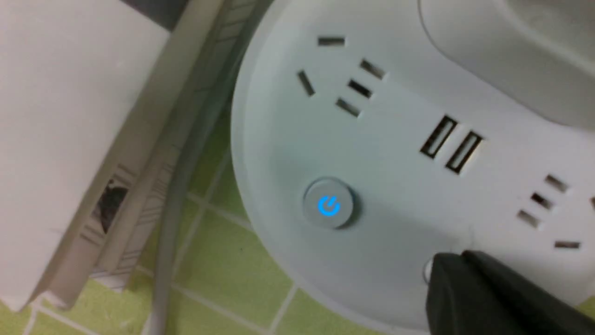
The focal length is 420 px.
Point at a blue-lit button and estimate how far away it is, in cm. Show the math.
Pixel: (327, 197)
Endpoints: (303, 202), (353, 202)
Size in the image = 353 − 303 = 50 px
Physical size ≈ 1.5 cm
Distance = focal length × physical size ÷ size in the image = 420 × 1.5 ÷ 50 = 12.6 cm
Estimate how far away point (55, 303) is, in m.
0.147
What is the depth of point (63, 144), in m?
0.124
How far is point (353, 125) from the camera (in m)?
0.123
